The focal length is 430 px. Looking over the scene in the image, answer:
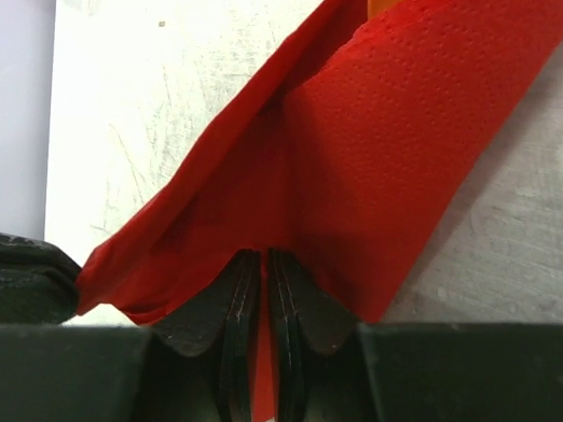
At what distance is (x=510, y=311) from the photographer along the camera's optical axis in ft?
0.341

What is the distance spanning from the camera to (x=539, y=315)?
9.9 cm

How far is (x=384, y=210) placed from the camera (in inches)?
4.25

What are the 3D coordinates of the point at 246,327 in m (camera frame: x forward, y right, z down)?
(0.092, -0.008, 0.025)

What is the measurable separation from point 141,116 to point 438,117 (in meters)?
0.249

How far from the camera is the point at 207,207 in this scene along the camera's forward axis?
13.4 centimetres

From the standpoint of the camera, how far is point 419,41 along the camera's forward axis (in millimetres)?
86

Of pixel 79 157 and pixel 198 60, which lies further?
pixel 79 157

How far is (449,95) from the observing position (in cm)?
8.9

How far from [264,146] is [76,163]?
1.311 feet

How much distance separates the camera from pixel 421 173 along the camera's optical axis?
10.0cm

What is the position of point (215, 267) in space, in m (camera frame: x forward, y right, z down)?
(0.140, -0.022, 0.019)

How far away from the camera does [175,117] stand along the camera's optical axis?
25.2 centimetres

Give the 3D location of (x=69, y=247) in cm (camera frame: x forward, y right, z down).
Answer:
(48.5, -24.7, 4.2)

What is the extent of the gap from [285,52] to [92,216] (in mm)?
346

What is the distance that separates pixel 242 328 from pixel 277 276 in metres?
0.028

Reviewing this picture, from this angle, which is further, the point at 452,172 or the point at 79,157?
the point at 79,157

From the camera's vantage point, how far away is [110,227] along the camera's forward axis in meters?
0.357

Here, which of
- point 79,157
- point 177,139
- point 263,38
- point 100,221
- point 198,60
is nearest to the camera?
point 263,38

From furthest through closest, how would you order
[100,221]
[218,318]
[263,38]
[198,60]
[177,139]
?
[100,221]
[177,139]
[198,60]
[263,38]
[218,318]

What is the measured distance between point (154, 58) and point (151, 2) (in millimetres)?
41

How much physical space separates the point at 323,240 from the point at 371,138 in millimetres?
37

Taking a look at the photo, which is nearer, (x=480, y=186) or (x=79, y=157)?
(x=480, y=186)
